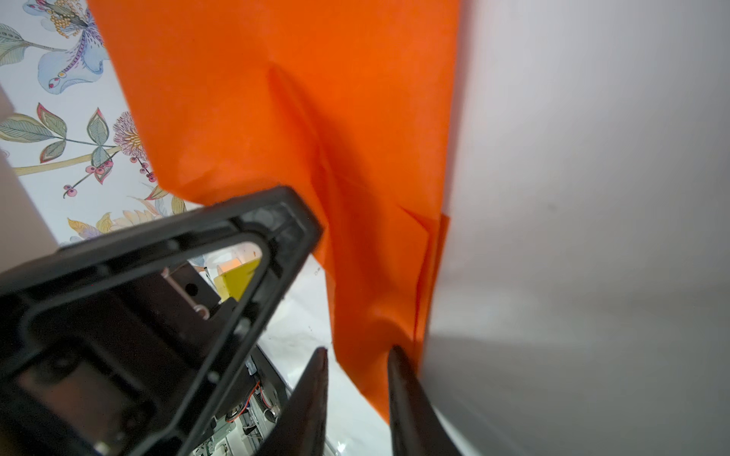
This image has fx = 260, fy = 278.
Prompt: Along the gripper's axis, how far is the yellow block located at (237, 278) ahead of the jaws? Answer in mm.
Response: about 84 mm

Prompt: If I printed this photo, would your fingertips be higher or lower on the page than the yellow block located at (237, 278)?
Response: lower

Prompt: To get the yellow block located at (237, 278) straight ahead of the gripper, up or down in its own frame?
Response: down

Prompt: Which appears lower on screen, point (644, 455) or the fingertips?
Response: point (644, 455)

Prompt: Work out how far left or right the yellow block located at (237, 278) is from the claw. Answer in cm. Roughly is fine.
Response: 8 cm left

